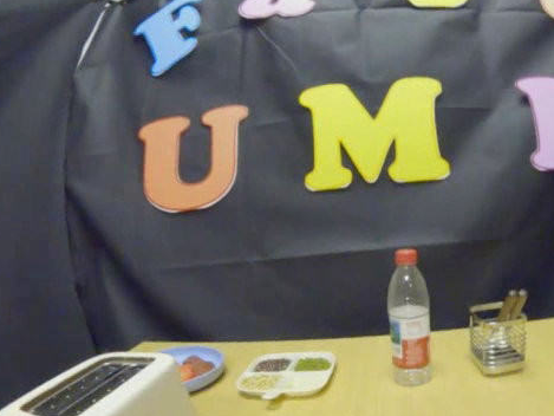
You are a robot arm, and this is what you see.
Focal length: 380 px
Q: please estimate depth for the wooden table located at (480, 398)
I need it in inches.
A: 16in.
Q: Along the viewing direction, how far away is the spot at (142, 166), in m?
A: 1.04m.
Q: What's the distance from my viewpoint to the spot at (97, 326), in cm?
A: 99cm.
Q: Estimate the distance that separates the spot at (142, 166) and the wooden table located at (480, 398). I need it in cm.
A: 103cm.
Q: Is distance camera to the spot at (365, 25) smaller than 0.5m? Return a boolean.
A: False
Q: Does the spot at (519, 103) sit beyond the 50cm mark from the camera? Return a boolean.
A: True
